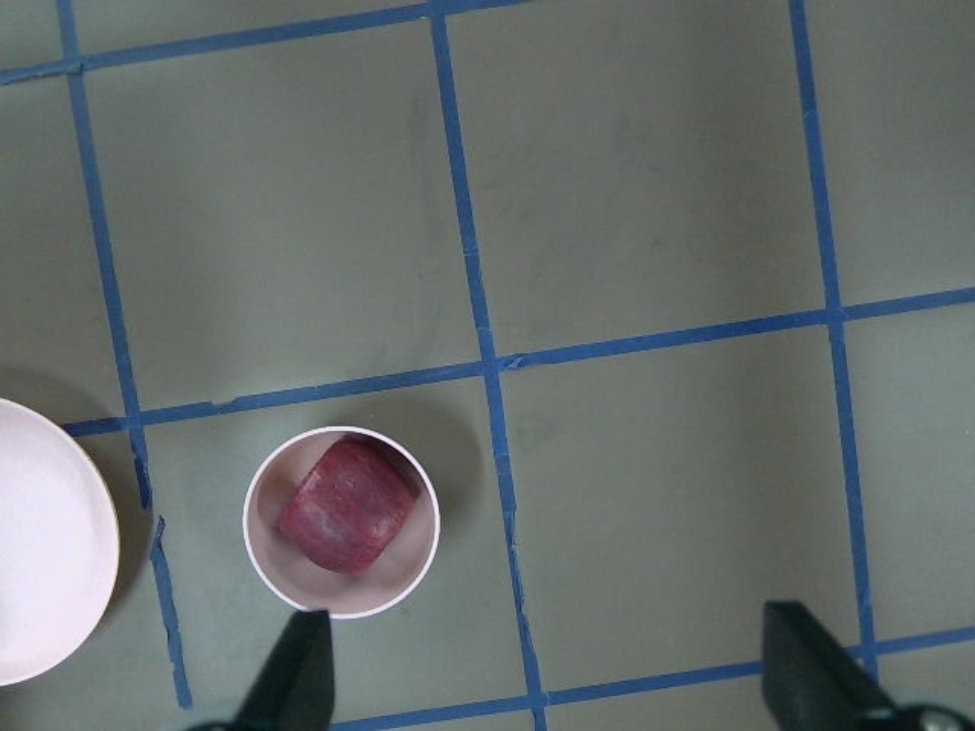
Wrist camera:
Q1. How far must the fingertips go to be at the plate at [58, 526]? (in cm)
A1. 44.0 cm

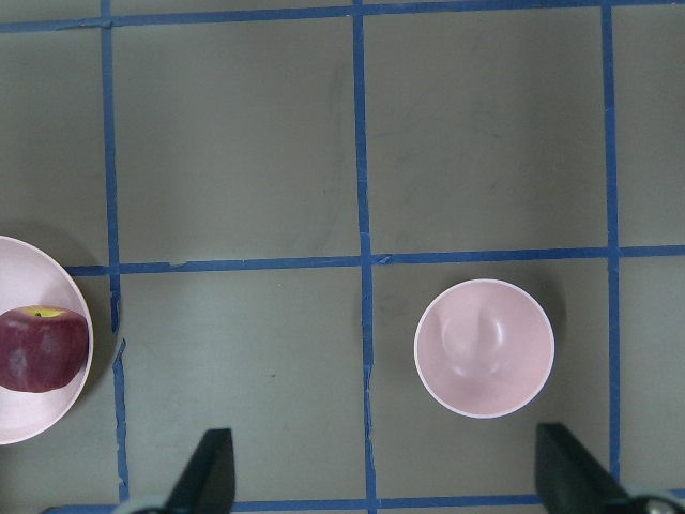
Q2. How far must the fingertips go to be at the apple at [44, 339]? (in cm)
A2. 35.8 cm

